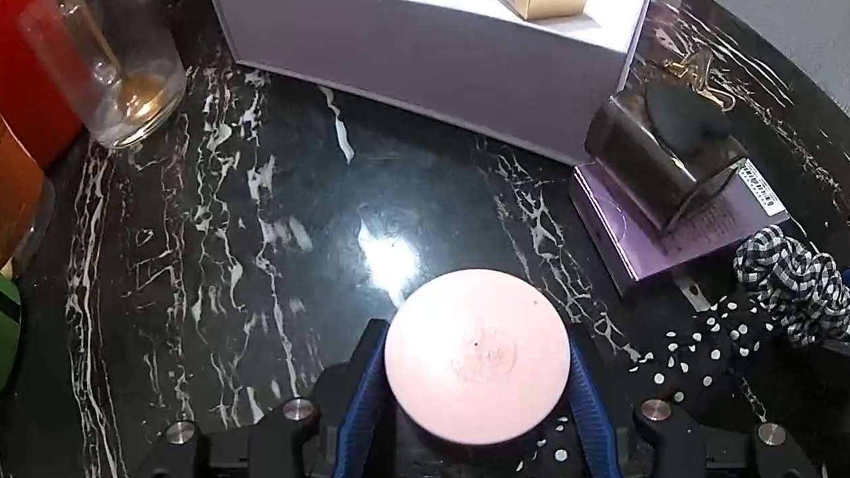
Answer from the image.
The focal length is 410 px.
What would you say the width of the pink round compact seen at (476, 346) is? About 0.049 m
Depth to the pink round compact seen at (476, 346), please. About 0.104 m
